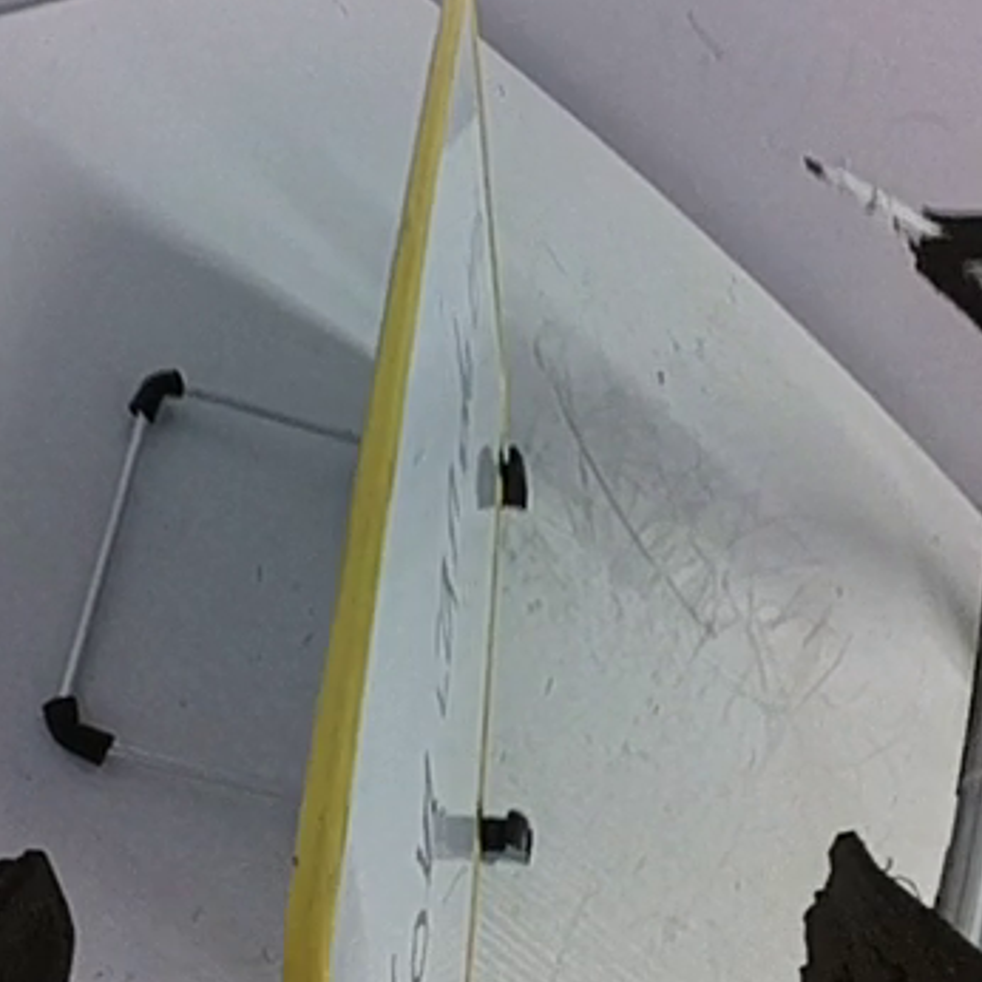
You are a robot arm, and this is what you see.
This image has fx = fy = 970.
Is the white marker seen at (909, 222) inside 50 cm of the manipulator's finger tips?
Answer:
Yes.
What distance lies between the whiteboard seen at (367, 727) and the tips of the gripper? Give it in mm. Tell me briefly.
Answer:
The separation between the fingertips and the whiteboard seen at (367, 727) measures 40 mm.
